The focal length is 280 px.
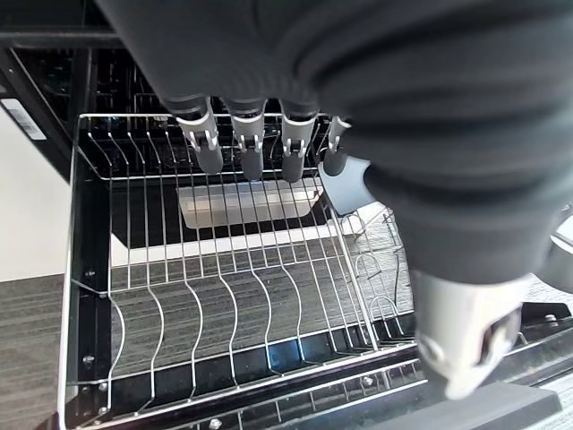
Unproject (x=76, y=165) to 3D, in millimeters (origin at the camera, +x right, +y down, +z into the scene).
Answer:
(-251, -77, 324)

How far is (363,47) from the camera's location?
49 millimetres

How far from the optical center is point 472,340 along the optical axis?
6.9 cm

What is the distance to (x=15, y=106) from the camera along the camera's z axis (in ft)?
0.957

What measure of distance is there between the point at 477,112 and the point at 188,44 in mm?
63

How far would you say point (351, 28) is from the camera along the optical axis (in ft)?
0.156

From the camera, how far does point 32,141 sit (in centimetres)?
33.9

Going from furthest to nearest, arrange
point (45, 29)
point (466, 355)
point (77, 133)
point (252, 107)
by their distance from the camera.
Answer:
point (77, 133) → point (45, 29) → point (252, 107) → point (466, 355)

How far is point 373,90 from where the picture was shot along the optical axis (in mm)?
53

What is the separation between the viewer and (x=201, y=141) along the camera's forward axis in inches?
5.50

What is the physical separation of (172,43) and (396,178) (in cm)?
6.1

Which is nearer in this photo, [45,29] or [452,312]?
[452,312]

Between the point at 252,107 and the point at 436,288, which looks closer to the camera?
the point at 436,288

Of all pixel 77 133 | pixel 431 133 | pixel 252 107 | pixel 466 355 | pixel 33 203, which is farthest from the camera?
pixel 33 203

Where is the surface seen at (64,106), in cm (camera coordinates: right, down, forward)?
(-25.4, -14.0, 31.0)

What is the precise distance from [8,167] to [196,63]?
46.0cm

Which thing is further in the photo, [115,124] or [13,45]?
[115,124]

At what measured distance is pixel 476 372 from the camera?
74 millimetres

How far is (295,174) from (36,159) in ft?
1.266

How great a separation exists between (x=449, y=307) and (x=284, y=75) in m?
0.070

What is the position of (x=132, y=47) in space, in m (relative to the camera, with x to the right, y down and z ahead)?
(-0.040, -0.046, 0.069)

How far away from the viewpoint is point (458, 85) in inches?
1.71

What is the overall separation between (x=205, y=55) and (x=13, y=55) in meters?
0.311
